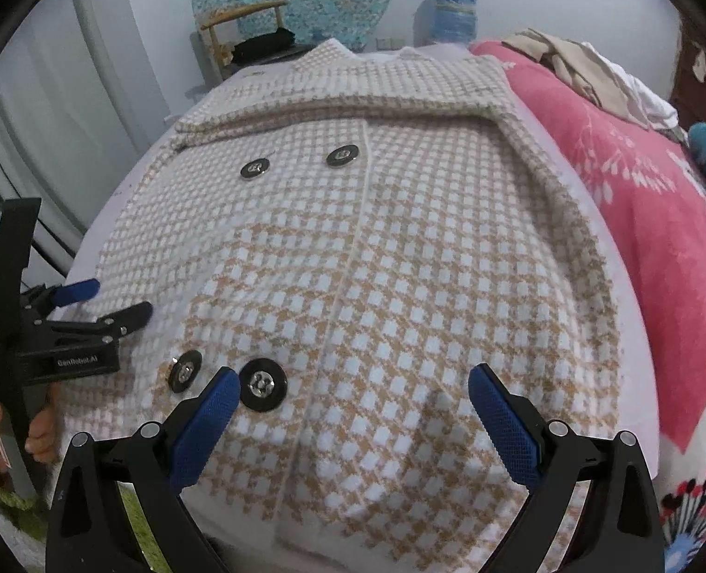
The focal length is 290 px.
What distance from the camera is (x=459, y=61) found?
0.939 feet

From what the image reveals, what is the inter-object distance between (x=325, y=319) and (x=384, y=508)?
0.110 metres

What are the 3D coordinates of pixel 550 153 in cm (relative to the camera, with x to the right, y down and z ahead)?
(17.7, -11.9, 18.8)

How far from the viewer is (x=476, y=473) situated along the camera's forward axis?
4.43 inches

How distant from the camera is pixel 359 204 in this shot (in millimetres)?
194

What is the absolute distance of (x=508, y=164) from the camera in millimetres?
211

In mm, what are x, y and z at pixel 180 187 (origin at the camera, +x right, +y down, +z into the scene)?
(-189, -109, 256)

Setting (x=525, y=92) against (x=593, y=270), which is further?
(x=525, y=92)

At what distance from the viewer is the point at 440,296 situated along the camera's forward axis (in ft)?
0.545

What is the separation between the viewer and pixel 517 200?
0.193 m

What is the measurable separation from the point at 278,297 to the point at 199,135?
0.288 metres

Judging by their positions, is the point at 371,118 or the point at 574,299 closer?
the point at 574,299

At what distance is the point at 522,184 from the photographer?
7.80 inches

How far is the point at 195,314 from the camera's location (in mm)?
158

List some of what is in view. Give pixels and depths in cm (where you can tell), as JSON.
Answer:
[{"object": "tan-and-white houndstooth coat", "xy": [394, 246], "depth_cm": 18.2}, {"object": "pink floral blanket", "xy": [635, 209]}]

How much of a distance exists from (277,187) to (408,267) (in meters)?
0.125

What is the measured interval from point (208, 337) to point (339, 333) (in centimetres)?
8.0

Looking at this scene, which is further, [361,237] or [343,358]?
[361,237]
